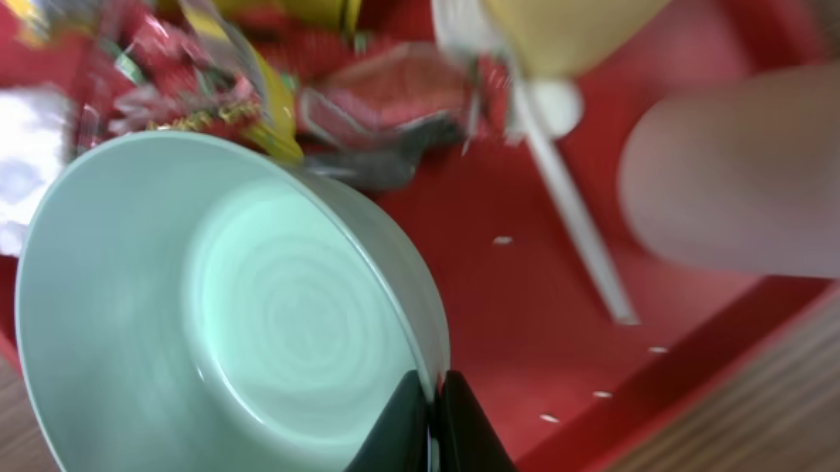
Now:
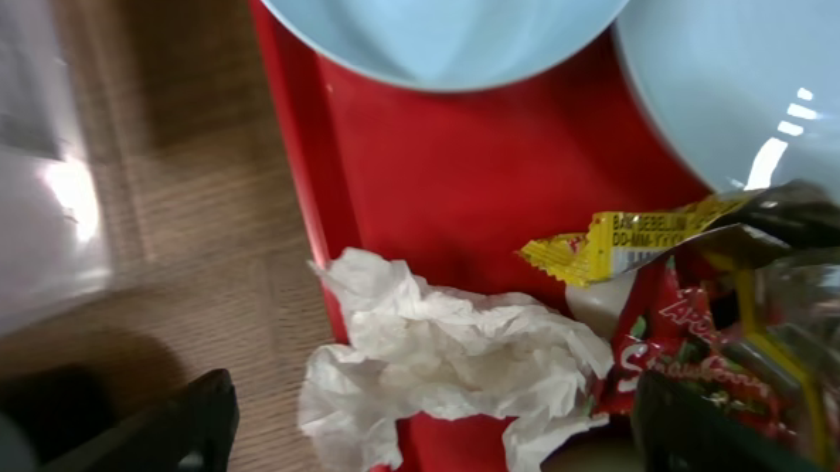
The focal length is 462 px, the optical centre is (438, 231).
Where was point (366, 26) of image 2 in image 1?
out of view
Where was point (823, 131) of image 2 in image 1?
out of view
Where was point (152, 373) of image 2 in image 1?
out of view
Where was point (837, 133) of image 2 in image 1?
out of view
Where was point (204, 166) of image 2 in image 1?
out of view
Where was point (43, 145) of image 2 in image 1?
out of view
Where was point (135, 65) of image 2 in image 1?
out of view
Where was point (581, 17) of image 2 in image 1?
out of view
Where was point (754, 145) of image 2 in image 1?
out of view
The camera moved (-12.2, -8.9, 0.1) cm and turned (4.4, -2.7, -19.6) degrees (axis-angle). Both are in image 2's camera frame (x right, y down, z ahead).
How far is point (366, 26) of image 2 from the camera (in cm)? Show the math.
In image 1: out of view, so can't triangulate
Depth by eye ≈ 16.1 cm
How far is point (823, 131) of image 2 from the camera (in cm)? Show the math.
In image 1: out of view, so can't triangulate
Depth by eye ≈ 17.0 cm
